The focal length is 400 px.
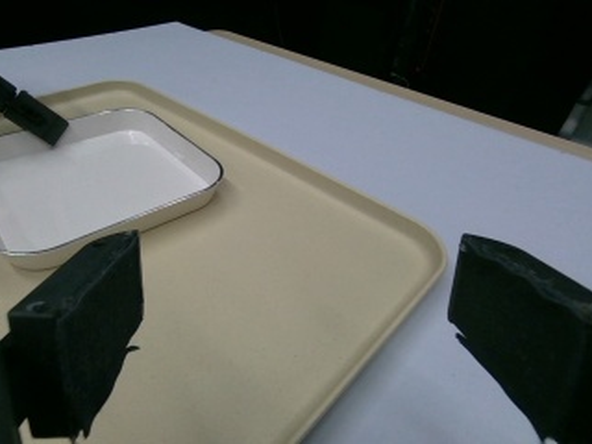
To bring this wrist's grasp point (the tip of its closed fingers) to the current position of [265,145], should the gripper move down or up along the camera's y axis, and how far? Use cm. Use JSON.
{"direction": "up", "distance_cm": 6.9}

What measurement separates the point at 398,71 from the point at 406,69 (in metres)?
0.031

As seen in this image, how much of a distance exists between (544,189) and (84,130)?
38.7 cm

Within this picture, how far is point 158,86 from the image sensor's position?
446 mm

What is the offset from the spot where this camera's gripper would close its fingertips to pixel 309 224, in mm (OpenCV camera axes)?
(11, -5, 160)

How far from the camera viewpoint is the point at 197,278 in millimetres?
225

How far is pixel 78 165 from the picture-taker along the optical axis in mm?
299

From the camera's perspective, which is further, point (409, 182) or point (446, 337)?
point (409, 182)

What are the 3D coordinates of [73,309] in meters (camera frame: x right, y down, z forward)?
(-0.035, 0.014, 0.060)

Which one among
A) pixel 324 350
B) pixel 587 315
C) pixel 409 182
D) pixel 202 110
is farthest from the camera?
pixel 202 110

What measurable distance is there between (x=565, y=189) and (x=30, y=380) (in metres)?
0.397

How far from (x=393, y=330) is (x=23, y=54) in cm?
56.4

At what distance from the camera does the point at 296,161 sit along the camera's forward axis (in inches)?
12.29

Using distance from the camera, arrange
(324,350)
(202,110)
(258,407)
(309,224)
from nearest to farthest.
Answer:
1. (258,407)
2. (324,350)
3. (309,224)
4. (202,110)

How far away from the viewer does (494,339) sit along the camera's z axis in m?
0.090

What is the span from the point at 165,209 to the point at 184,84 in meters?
0.259

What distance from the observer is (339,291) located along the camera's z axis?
23.0 cm

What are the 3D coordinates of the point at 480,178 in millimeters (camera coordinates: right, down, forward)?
(153, -37, 353)

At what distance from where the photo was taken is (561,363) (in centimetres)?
7.4

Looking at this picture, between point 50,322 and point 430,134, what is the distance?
1.334ft

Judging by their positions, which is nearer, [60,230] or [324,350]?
[324,350]

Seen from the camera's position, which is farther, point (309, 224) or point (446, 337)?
point (309, 224)

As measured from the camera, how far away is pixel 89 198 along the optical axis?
0.270 m

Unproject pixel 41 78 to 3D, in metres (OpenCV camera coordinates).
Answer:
(-0.292, -0.165, 0.433)

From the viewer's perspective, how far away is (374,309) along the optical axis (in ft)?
0.731

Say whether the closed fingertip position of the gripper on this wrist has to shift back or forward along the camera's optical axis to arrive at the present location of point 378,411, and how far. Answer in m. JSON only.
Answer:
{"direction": "forward", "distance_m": 0.069}

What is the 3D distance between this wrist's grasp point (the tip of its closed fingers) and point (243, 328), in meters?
0.105
